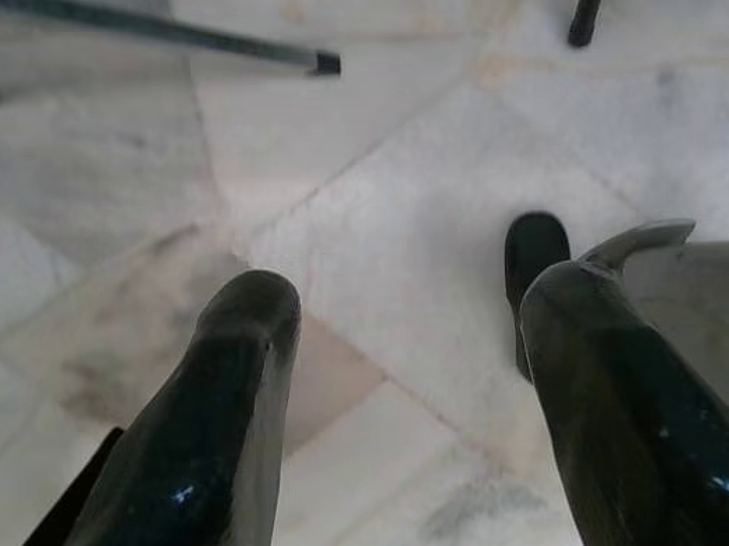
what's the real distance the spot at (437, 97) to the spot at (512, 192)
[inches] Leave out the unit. 5.0
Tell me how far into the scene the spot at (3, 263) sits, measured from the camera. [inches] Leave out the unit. 26.1
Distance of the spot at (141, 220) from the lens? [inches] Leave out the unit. 25.0
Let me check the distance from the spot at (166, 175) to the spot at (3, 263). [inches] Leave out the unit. 9.1
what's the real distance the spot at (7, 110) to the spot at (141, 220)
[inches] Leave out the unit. 7.7
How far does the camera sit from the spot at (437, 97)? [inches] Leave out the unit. 23.2
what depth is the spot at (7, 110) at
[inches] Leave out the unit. 25.0
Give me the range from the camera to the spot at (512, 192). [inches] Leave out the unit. 23.4
